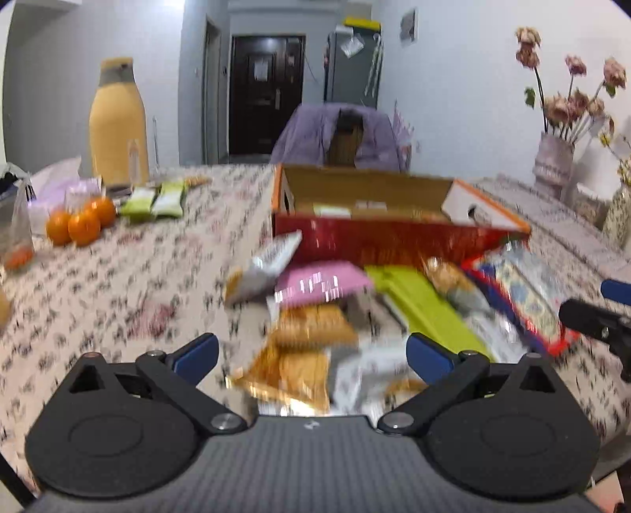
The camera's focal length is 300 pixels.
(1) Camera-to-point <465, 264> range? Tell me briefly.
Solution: About 300 millimeters from the camera.
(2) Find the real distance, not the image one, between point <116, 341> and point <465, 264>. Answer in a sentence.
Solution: That's roughly 356 millimeters.
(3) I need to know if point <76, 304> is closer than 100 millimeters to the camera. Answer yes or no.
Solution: No
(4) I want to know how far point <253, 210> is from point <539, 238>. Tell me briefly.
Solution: Best guess: 561 millimeters.
